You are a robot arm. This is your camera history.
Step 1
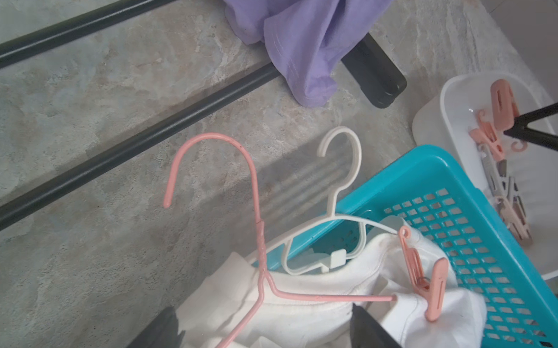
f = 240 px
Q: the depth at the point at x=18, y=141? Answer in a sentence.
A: The distance from the camera to the point at x=18, y=141 is 24.0 cm.
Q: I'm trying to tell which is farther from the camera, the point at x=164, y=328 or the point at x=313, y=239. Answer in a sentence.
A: Checking the point at x=164, y=328 against the point at x=313, y=239, the farther from the camera turns out to be the point at x=313, y=239.
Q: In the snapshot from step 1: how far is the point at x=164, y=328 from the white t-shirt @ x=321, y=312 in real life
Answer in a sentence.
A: The 3D distance between the white t-shirt @ x=321, y=312 and the point at x=164, y=328 comes to 13.5 cm.
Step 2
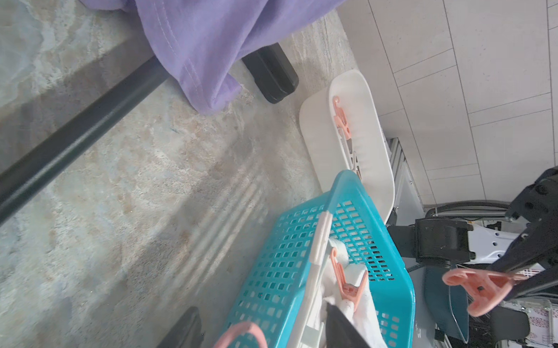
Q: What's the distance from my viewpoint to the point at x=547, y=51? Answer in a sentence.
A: The point at x=547, y=51 appears at a camera distance of 49.7 cm.
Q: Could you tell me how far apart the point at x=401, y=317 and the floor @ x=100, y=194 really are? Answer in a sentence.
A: A string stretched from the point at x=401, y=317 to the floor @ x=100, y=194 would measure 40.3 cm.
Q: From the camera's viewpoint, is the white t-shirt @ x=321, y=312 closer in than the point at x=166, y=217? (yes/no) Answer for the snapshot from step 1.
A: yes
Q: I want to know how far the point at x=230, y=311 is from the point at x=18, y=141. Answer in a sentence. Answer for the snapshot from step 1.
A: The point at x=18, y=141 lies at a distance from the point at x=230, y=311 of about 29.2 cm.
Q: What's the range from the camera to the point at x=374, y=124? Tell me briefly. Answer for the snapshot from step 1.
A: The point at x=374, y=124 is at a depth of 35.6 cm.
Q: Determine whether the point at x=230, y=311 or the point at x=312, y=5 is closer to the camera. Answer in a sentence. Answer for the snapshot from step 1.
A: Of the two, the point at x=230, y=311 and the point at x=312, y=5, the one nearest the camera is the point at x=230, y=311.
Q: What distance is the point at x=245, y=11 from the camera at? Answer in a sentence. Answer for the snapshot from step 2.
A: The camera is separated from the point at x=245, y=11 by 16.9 cm.
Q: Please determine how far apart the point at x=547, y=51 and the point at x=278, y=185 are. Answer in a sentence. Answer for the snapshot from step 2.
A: Measured in 3D, the distance from the point at x=547, y=51 to the point at x=278, y=185 is 59.6 cm.
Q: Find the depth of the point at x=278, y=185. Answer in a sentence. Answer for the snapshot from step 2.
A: The z-distance from the camera to the point at x=278, y=185 is 32.3 cm.
